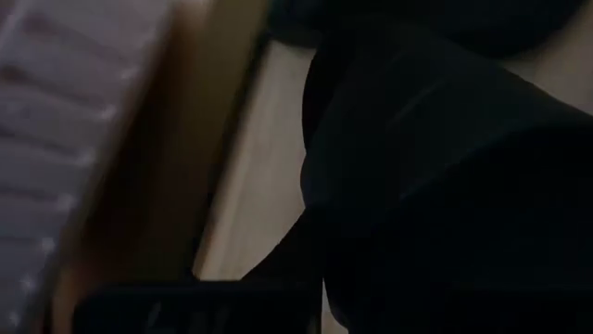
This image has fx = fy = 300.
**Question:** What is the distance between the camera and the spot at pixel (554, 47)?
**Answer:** 13.6 cm

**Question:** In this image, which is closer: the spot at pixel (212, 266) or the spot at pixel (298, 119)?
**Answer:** the spot at pixel (298, 119)

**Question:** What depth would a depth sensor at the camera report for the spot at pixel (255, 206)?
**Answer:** 24.9 cm

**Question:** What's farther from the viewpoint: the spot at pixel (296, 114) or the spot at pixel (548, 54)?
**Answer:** the spot at pixel (296, 114)

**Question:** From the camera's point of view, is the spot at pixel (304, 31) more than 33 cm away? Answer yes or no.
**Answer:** no

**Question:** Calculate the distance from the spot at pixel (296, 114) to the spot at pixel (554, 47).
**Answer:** 15.6 cm

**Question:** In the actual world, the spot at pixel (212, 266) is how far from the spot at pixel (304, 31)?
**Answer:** 21.9 cm

